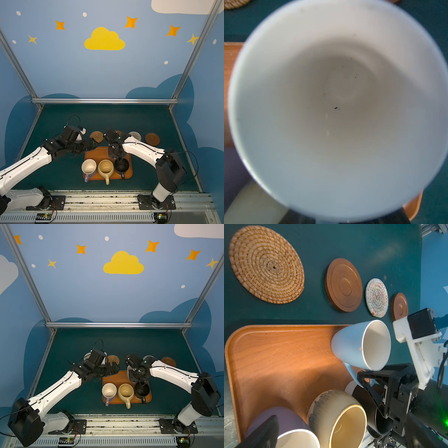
Seen from the wrist camera, the tray @ 272,360 is offset from the fingertips by 11.1 cm to the left.
Pointing the fingers straight at the light blue cup @ 359,344 calls for a shift of 3.2 cm to the right and 0.3 cm up.
The distance separating the brown coaster @ 343,285 from the fingertips is 26.5 cm.
In the eye-in-hand camera, the up/down gap between the gripper's aim and the rattan coaster @ 267,264 is 10.7 cm up.
In the plane at right angles to the fingers, the tool must move to align with the woven coaster @ 377,297 by 11.2 cm to the right and 4.3 cm up.
